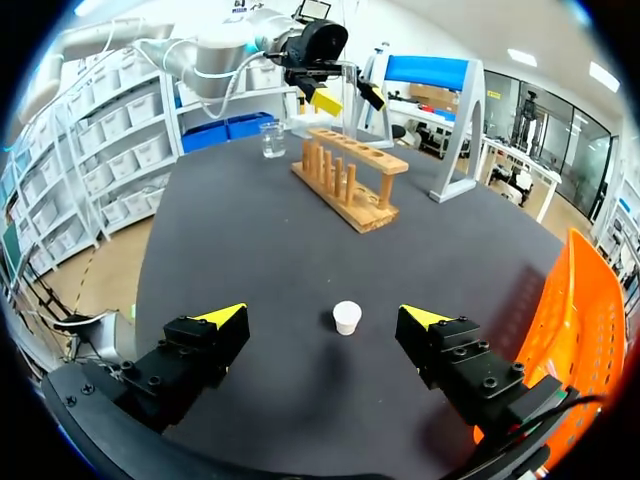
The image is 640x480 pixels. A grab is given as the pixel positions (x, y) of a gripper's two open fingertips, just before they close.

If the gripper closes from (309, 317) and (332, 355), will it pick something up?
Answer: No

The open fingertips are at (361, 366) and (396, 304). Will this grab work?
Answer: No

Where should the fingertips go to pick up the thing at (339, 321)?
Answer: [[319, 319], [370, 326]]

